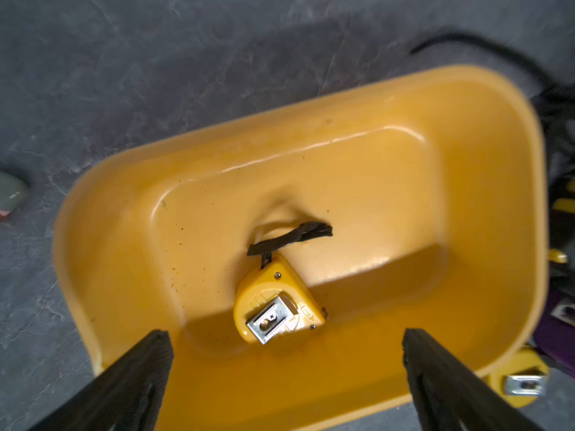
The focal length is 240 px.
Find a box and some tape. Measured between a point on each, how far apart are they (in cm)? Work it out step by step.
Box: at (475, 186), depth ≈ 16.4 cm
Tape: at (276, 306), depth ≈ 16.2 cm
Difference across the image ≈ 15.5 cm
Depth difference = 16.4 - 16.2 = 0.2 cm
Distance = √(difference across the image² + depth difference²) = √(15.5² + 0.2²) = 15.5 cm
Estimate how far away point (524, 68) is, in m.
0.176
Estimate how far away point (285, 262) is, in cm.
17.4
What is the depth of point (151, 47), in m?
0.155
